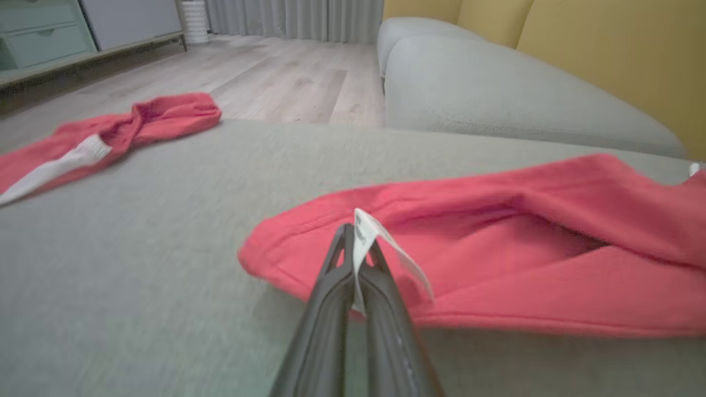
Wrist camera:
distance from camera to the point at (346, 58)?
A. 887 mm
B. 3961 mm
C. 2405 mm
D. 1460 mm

C

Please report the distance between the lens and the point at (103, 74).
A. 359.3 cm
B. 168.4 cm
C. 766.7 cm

B

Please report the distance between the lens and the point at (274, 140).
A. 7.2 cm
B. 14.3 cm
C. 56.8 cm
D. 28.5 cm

D

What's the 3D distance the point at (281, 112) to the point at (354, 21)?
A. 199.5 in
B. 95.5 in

B

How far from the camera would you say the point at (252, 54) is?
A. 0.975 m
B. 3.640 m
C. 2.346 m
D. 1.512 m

C

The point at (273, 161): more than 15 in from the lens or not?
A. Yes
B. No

B

